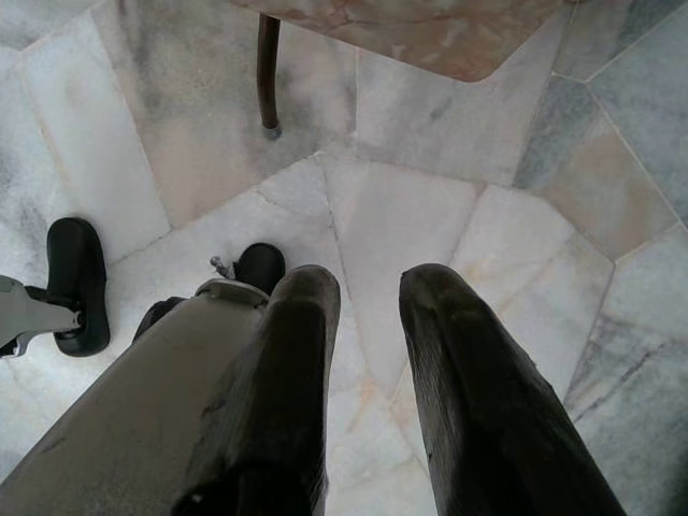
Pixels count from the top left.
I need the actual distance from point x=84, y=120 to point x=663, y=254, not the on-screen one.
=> 0.908 m
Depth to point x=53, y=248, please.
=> 0.609 m
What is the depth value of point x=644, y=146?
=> 0.665 m
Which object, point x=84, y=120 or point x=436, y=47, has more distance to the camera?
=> point x=84, y=120
